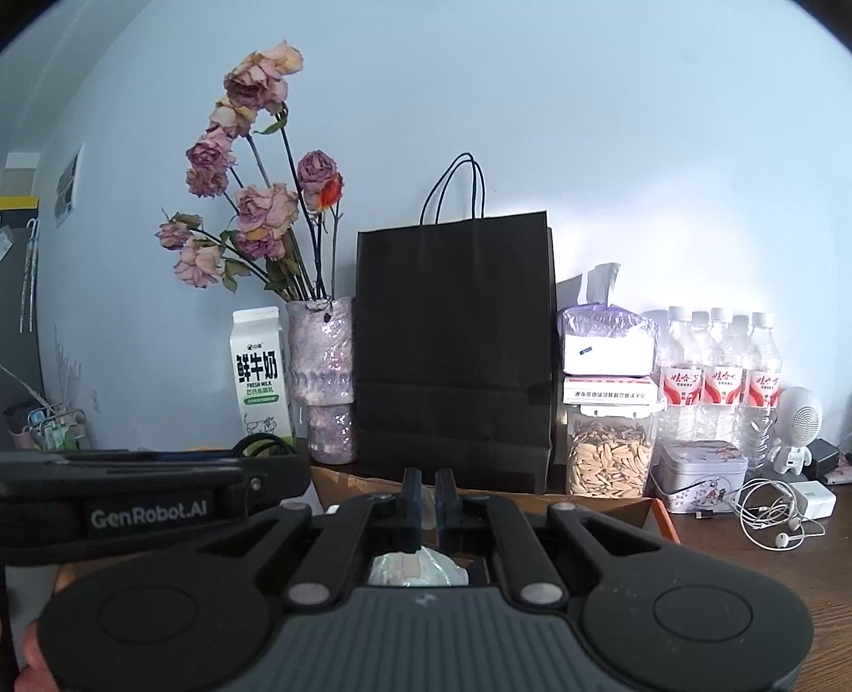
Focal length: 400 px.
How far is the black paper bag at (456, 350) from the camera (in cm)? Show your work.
True size ≈ 31.5 cm
Edges: (456, 222), (456, 479)
Size in the image = 479 − 222 = 257 px
Depth = focal length × true size ÷ size in the image = 400 × 31.5 ÷ 257 = 49.0 cm
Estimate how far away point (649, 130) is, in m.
0.400
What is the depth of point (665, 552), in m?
0.060
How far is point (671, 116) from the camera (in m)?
0.381
